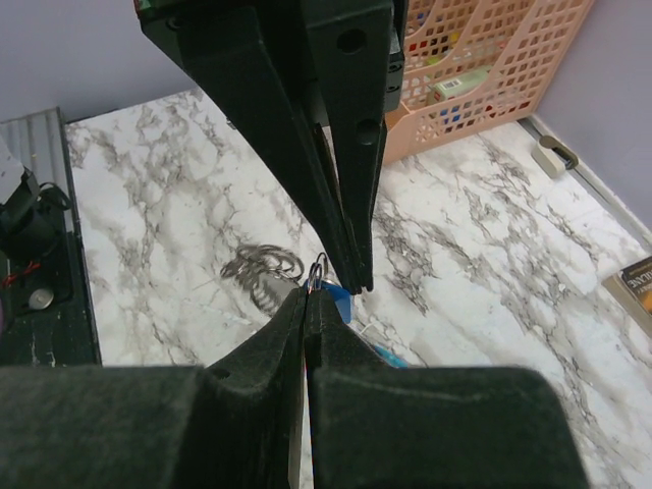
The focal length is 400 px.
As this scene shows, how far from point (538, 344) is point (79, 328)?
55.9cm

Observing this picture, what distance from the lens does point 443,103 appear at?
1.871 feet

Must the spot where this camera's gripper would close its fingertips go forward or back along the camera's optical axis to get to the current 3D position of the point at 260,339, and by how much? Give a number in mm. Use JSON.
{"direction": "back", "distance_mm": 55}

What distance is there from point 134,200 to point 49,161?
0.174 metres

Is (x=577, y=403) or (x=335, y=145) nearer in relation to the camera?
(x=335, y=145)

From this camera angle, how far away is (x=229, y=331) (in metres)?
0.489

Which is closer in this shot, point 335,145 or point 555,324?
point 335,145

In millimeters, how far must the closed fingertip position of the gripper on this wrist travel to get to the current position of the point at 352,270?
27

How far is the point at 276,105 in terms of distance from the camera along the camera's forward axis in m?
0.113

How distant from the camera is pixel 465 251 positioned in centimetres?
54.5

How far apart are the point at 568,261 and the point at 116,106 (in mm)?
797

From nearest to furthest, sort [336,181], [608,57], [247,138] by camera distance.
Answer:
[247,138] → [336,181] → [608,57]

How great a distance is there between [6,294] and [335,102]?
1.904 ft

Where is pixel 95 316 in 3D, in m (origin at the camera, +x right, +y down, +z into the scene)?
(-0.293, 0.088, 0.500)

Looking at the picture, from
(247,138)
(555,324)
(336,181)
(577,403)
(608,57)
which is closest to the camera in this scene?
(247,138)

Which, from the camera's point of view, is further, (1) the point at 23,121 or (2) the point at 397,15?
(1) the point at 23,121

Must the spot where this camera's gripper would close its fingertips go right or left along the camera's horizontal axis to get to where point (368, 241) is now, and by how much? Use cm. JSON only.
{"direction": "right", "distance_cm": 2.3}

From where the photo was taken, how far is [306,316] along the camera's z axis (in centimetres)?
11.4

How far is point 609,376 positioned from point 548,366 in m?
0.069

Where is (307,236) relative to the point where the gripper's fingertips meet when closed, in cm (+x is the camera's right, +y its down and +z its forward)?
(-2.2, -3.1, 40.9)

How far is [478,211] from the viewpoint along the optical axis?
57.9 centimetres

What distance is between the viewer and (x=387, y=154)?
1.985 feet

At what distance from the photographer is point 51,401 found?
32mm

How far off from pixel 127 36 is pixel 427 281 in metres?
0.634

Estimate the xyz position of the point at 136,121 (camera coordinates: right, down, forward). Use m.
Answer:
(-0.329, -0.214, 0.683)

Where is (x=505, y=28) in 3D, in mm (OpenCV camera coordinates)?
(275, -337, 612)

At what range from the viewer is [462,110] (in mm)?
602
